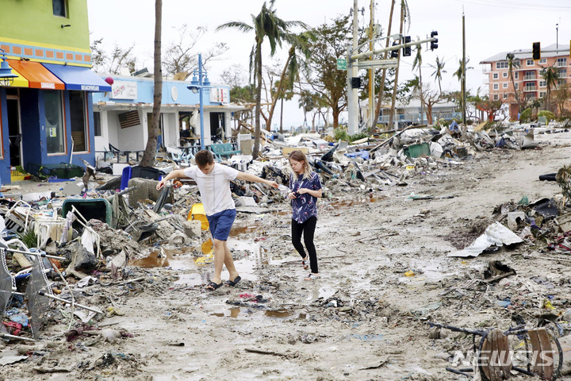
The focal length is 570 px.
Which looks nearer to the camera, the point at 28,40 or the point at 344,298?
the point at 344,298

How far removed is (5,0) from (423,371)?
664 inches

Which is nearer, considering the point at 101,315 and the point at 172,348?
the point at 172,348

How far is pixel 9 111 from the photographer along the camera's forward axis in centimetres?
1833

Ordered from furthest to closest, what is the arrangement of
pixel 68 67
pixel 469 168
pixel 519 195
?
pixel 469 168 → pixel 68 67 → pixel 519 195

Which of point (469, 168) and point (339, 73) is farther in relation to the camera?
point (339, 73)

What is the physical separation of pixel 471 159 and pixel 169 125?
16.0 m

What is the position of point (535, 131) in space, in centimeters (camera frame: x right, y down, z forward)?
(2080, -491, 4738)

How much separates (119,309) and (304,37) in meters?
24.6

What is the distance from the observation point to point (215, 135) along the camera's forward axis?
3444 cm

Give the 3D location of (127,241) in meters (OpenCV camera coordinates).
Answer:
(-2.51, 0.81, 9.03)

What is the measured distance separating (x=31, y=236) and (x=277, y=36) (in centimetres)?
1948

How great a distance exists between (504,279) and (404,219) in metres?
5.44

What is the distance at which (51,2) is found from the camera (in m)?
18.1

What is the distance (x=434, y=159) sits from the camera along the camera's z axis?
25109 millimetres

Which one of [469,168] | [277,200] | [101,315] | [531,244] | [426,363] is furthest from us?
[469,168]

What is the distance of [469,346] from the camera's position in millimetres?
4312

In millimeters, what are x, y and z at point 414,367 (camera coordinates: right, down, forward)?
(927, 1276, 4102)

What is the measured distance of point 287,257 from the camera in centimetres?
869

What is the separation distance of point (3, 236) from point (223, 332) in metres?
3.92

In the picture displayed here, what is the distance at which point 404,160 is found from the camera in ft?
79.7

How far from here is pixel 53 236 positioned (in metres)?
8.20

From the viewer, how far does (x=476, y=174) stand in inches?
803
